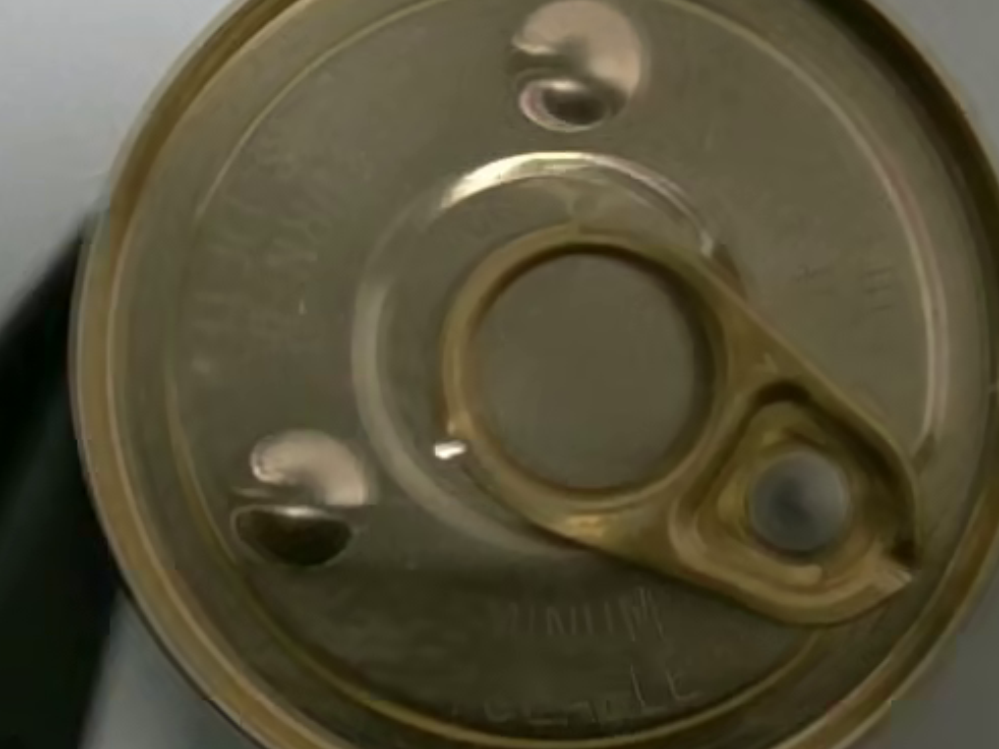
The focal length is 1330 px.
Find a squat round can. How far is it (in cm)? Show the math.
Location: (560, 363)
Endpoints: (215, 703), (894, 24)
Size in the image = √((894 - 215)² + (703 - 24)²) = 960 px
Real size ≈ 6.8 cm
Distance from the camera = focal length × real size / size in the image = 1330 × 6.8 / 960 = 9.4 cm
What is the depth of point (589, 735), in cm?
9.2
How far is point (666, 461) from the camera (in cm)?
9.4
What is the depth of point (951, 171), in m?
0.10
